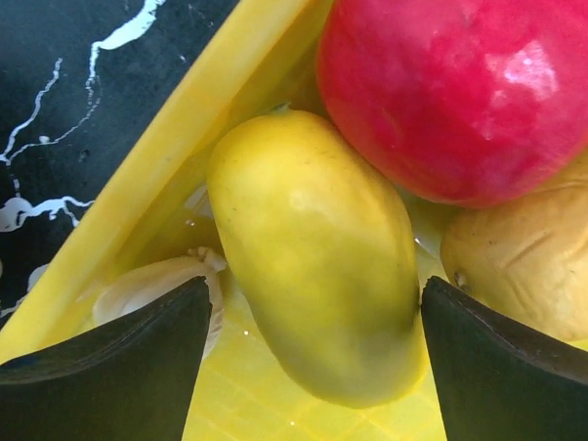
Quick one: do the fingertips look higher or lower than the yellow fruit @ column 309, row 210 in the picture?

lower

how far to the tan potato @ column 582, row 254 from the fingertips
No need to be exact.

9 cm

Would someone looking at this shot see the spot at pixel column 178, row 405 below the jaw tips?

yes

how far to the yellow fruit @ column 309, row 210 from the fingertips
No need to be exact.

4 cm

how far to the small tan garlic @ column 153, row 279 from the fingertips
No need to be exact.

5 cm

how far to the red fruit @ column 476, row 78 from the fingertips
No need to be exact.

9 cm

